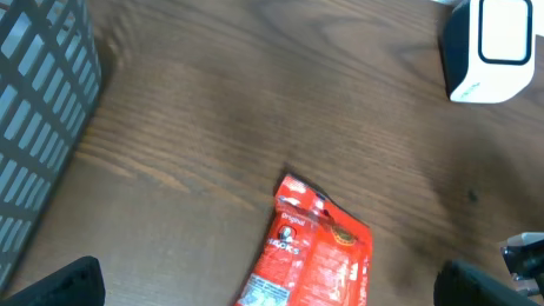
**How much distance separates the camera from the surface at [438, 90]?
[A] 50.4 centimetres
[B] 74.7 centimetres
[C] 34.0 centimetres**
[A] 50.4 centimetres

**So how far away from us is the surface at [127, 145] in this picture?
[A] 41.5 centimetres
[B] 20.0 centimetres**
[A] 41.5 centimetres

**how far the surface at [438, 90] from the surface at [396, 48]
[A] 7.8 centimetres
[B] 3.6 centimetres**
[A] 7.8 centimetres

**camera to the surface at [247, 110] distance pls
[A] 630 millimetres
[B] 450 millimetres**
[B] 450 millimetres

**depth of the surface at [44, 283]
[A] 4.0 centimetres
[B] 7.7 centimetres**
[B] 7.7 centimetres

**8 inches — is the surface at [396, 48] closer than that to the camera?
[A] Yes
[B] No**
[B] No

